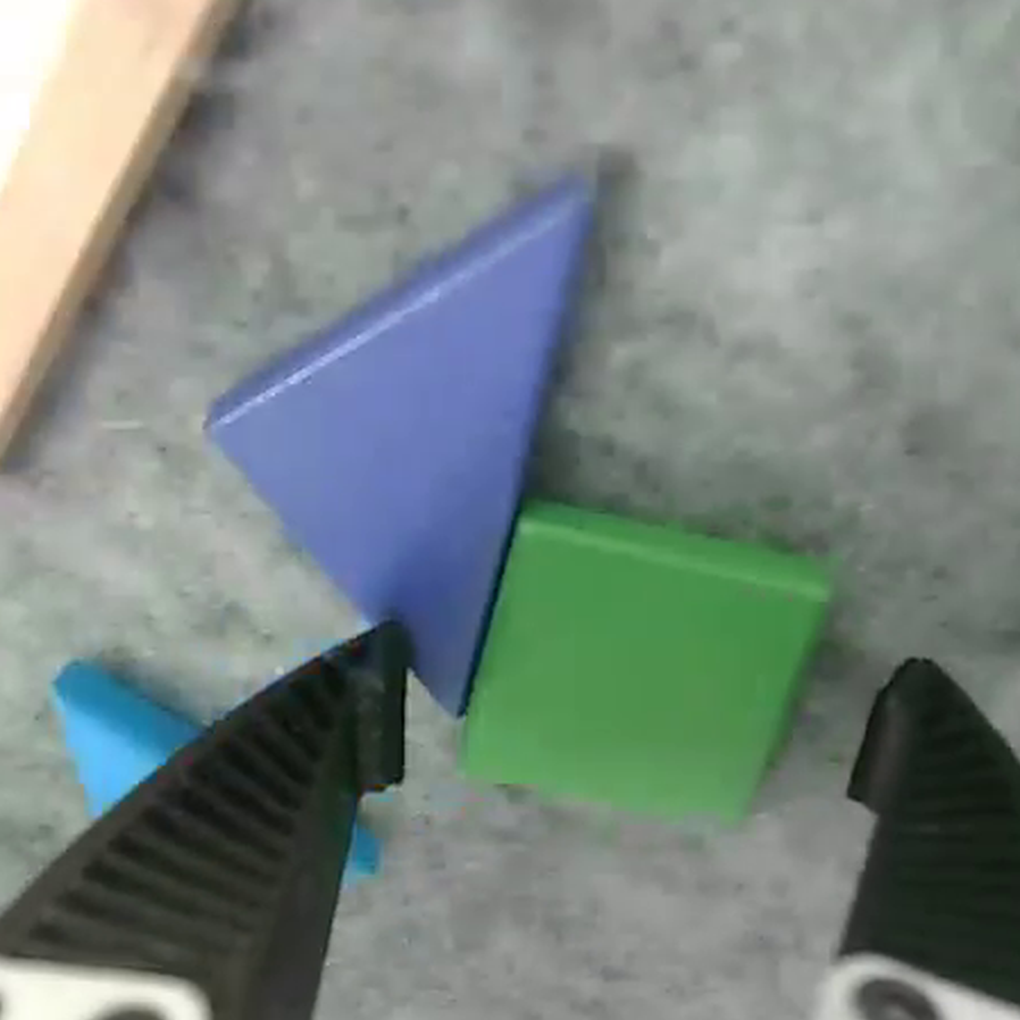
<question>If this photo were rotated 90 degrees counterclockwise, would the purple triangle at pixel 410,435 end up above or below the green square at pixel 648,659?
a) above b) below</question>
<answer>b) below</answer>
<question>After swapping the positions of the green square at pixel 648,659 and the purple triangle at pixel 410,435 in an editor, which side of the green square at pixel 648,659 is the purple triangle at pixel 410,435 on, left or right?
a) left b) right</question>
<answer>b) right</answer>
<question>If y coordinates were measured upward from the bottom edge of the photo, which of the purple triangle at pixel 410,435 or the green square at pixel 648,659 would have the larger y?
a) the purple triangle b) the green square</question>
<answer>a) the purple triangle</answer>
